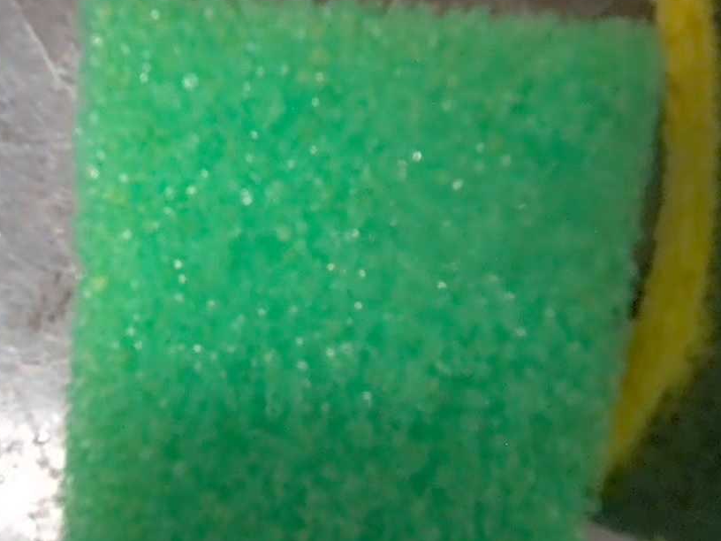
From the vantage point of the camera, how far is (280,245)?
0.07m

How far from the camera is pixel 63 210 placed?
0.08m

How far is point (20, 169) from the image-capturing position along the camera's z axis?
0.08 metres

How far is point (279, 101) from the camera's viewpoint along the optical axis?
66mm

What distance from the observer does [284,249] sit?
6.8 centimetres
